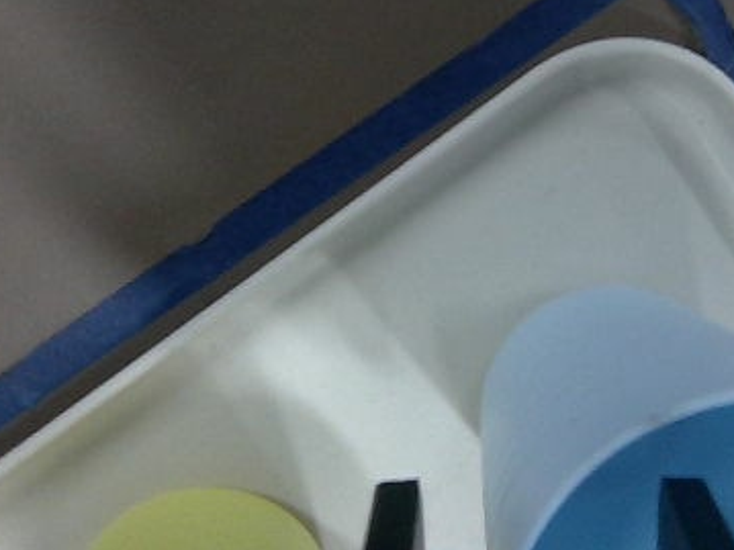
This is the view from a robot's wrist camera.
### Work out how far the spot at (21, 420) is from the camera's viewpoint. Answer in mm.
Roughly 220 mm.

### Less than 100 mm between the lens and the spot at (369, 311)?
no

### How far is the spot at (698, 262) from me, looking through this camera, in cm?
Somewhere near 21.4 cm.

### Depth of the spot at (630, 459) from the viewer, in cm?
It's about 22.1 cm away.

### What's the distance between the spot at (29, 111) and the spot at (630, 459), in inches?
It's about 6.0 in.

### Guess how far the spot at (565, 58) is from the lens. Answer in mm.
Depth: 193 mm.

